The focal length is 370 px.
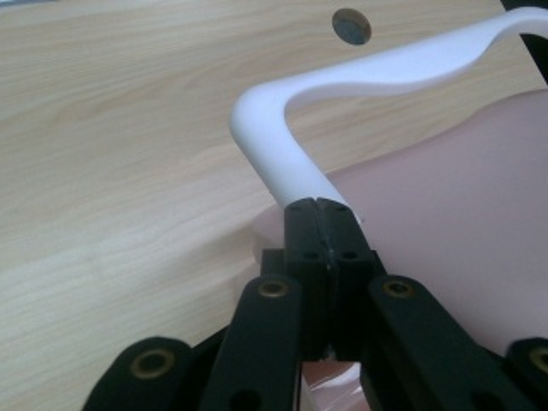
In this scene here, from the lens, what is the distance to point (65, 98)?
0.319 metres

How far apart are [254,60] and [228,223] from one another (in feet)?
0.558

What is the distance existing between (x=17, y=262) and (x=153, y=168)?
124 millimetres

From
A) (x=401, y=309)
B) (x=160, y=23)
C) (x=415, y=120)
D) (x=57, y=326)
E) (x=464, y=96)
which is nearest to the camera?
(x=401, y=309)

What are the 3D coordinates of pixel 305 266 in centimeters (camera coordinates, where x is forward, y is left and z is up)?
(8.0, -0.7, -1.3)

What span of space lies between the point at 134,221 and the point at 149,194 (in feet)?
0.087

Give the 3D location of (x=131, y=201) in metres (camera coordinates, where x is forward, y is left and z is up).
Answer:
(0.313, 0.120, 0.004)

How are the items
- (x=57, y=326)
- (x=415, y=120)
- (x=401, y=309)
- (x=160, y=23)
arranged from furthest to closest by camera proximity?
(x=415, y=120) → (x=160, y=23) → (x=57, y=326) → (x=401, y=309)

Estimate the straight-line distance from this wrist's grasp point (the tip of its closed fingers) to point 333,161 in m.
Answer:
0.269

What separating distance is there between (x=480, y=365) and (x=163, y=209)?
294 mm

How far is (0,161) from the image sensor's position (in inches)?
11.59

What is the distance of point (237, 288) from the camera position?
12.55 inches

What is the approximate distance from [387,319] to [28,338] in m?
0.298

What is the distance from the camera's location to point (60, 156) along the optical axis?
30.7 cm

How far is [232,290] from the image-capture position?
1.042 ft

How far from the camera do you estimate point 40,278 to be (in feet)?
0.927

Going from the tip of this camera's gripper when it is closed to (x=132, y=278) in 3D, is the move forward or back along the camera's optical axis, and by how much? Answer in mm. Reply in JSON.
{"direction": "forward", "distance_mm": 186}

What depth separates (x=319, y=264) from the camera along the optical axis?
80 millimetres

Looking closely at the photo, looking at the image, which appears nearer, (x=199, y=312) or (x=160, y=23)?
(x=199, y=312)

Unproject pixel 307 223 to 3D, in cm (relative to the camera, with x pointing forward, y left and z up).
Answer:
(9.6, -0.9, -0.5)

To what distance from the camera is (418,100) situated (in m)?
0.422

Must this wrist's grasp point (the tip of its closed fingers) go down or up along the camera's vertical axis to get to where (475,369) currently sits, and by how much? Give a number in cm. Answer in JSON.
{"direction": "down", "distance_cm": 1.6}

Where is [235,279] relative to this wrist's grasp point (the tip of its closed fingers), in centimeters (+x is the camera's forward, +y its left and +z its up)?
(20.7, 4.4, -5.7)

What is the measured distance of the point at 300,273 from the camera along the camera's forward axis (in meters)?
0.080

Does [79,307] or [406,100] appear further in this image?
[406,100]

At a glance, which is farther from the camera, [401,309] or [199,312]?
[199,312]

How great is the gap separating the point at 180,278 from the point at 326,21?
0.316 meters
